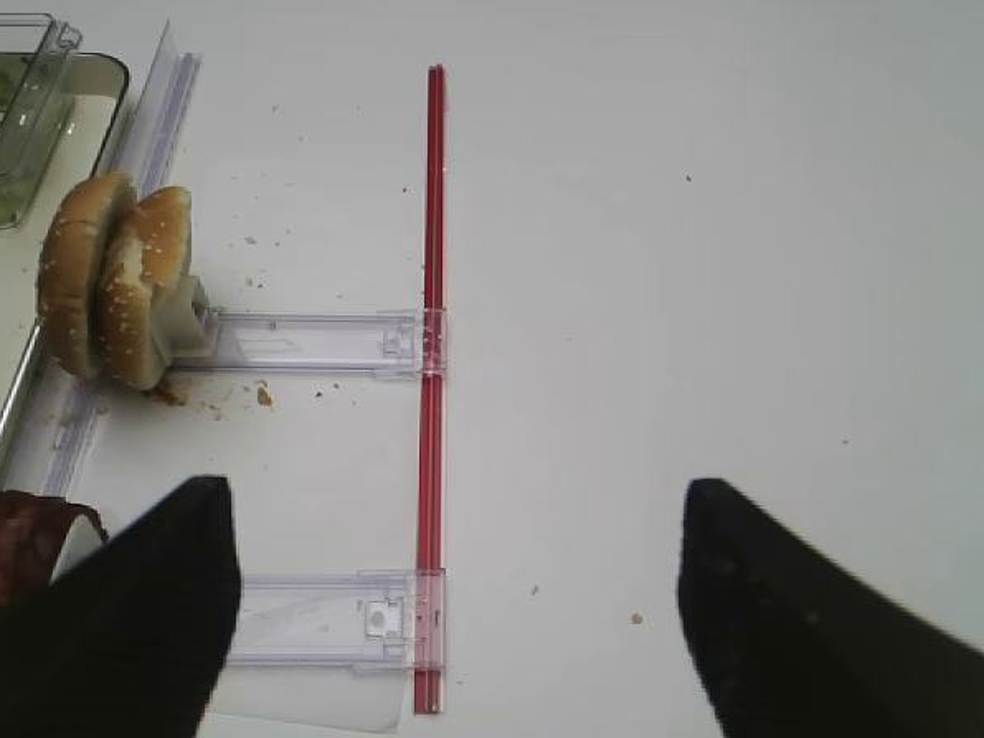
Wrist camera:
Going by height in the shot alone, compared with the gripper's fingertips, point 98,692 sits lower.
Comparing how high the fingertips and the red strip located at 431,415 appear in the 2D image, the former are lower.
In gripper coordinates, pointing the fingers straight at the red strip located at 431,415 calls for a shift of 12 millimetres to the left and 110 millimetres down.
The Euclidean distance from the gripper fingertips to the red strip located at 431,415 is 265 millimetres.
